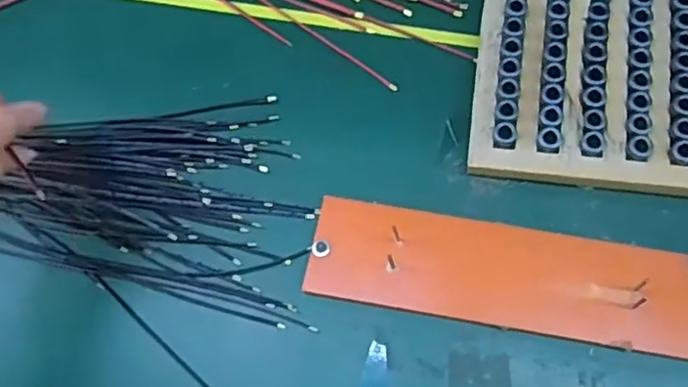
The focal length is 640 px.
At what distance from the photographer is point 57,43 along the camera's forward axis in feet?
1.811

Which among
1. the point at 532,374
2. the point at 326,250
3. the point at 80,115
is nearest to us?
the point at 532,374

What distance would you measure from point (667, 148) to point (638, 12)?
4.24 inches

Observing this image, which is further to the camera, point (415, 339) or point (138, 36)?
point (138, 36)

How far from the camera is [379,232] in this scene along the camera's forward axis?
452 millimetres

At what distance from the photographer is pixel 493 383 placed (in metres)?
0.418

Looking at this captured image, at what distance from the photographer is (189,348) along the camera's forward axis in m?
0.456

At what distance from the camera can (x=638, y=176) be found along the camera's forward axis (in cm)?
42.2

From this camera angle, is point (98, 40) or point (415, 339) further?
point (98, 40)

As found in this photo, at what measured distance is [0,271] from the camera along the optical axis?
1.607 ft

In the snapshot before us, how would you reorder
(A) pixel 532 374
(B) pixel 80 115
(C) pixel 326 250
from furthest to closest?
(B) pixel 80 115
(C) pixel 326 250
(A) pixel 532 374

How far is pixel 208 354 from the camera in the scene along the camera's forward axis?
0.453m

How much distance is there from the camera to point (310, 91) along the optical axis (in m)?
0.507

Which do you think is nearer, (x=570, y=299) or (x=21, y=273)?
(x=570, y=299)

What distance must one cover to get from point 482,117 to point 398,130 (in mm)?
66

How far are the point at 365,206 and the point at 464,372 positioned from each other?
0.135 m

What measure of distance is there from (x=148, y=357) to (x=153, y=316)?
28mm

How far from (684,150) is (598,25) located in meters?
0.112

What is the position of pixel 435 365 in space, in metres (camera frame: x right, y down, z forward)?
(0.062, 0.117, 0.427)

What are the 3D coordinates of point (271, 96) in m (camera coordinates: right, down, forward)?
(-0.054, -0.074, 0.510)

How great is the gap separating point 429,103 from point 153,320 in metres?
0.252

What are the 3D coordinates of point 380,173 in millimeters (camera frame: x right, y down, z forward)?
(28, -15, 480)

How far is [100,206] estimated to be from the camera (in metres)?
0.494
